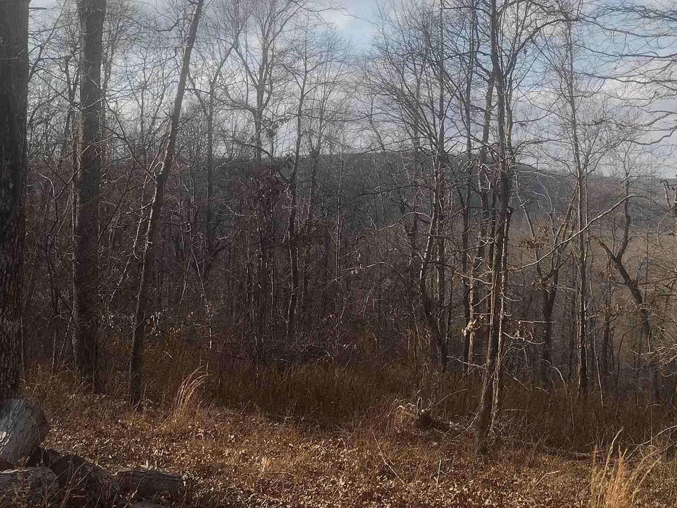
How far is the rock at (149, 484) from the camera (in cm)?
615.0
